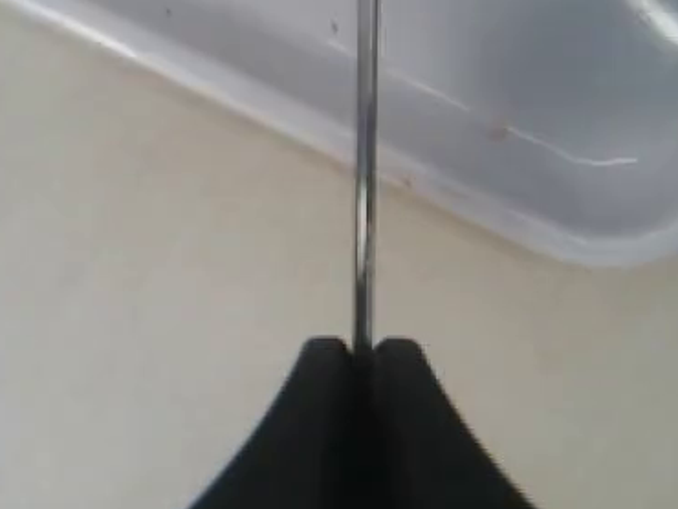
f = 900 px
What's the z-distance of the point at (378, 308) from the camera? Measure in millimeters. Reply in plain English.
It's roughly 183 millimeters from the lens.

Could you work out the distance between the point at (158, 401) and the point at (616, 94)? Measure in millimeters. Reply in plain English.
About 109 millimeters, straight-line.

what is distance of the point at (556, 141) to the camera
Measure in millimeters. Reply in plain English.
I'd say 177 millimeters.

what is distance of the point at (537, 378) to the camera
Measure in millimeters. Reply in plain English.
I'd say 189 millimeters.

How far would I have to move to get from the point at (537, 378) to the point at (316, 88) in a straight line? Measure in millimeters. Reply in plain English.
Approximately 76 millimeters.

Find the distance between the point at (88, 414) and the point at (556, 141). Measure in millimeters. Reply in plain English.
They're about 106 millimeters apart.

Where along the depth axis is the point at (88, 414), counting from the camera? Measure in millimeters. Reply in plain English.
181 millimeters.

